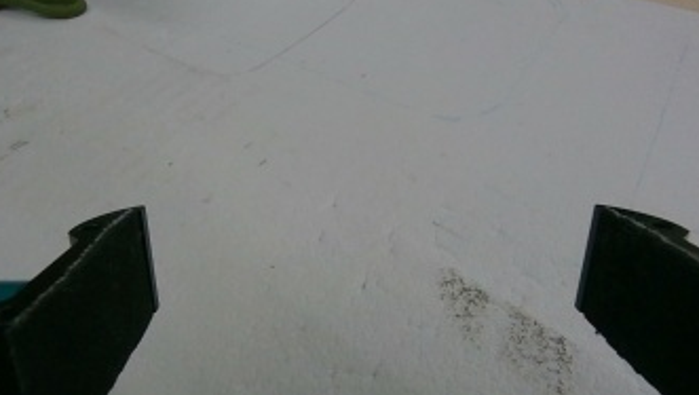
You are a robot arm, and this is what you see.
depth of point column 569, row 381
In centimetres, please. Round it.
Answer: Somewhere near 15 centimetres.
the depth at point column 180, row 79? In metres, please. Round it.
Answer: About 0.26 metres.
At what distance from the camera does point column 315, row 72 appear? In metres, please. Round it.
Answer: About 0.27 metres.
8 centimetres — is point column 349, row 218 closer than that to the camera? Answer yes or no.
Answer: No
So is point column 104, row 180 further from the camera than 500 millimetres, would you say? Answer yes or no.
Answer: No
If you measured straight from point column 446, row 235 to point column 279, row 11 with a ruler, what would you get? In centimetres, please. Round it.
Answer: About 21 centimetres apart.
